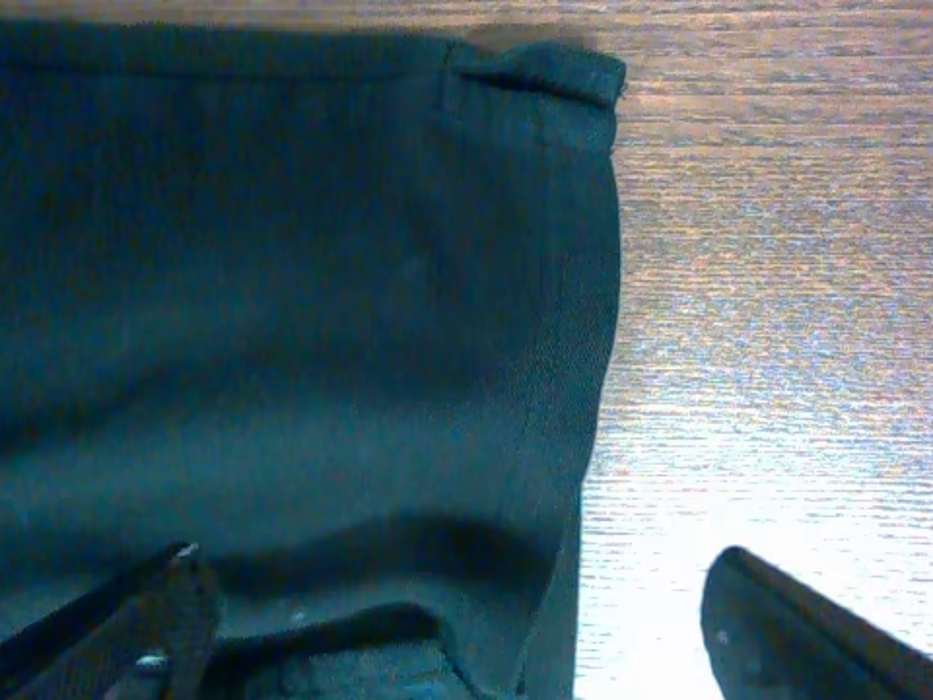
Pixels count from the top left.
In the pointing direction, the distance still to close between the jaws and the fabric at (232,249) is 8.8cm.
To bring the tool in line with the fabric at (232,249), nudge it left.
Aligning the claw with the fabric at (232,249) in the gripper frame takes 5.9cm left and 2.6cm up.
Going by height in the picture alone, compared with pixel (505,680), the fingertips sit higher.
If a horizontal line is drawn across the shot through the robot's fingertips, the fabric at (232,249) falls above it.
